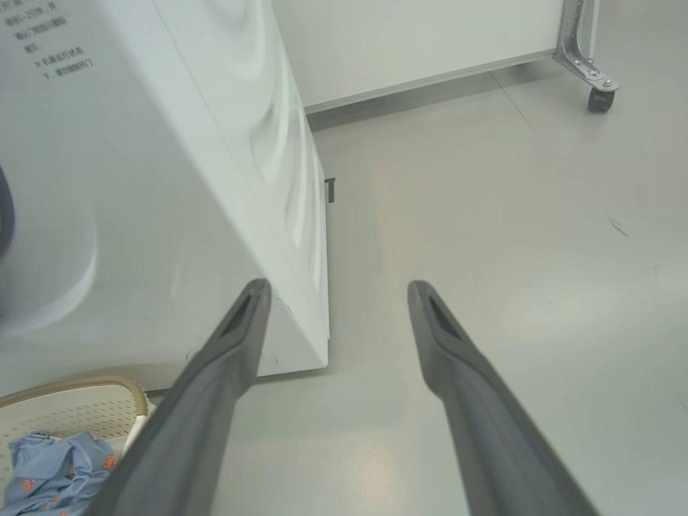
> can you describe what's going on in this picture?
two grey gripper fingers reach in over a smooth, pale grey floor. on the left is a big white appliance with some printed text on it, and a cream basket holding blue patterned cloth sits in the bottom left corner. at the top there's a white panel, with a metal foot on a dark caster at the upper right.
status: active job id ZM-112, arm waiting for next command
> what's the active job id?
ZM-112
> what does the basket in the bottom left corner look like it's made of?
plastic, by the look of it
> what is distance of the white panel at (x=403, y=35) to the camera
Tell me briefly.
Roughly 69.2 centimeters from the viewpoint.
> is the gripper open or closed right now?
it's open
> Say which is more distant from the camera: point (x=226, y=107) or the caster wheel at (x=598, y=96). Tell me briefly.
Looks like the caster wheel at (x=598, y=96).
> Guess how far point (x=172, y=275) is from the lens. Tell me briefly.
It's roughly 27.8 centimeters from the lens.
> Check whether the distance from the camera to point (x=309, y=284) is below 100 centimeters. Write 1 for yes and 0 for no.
1
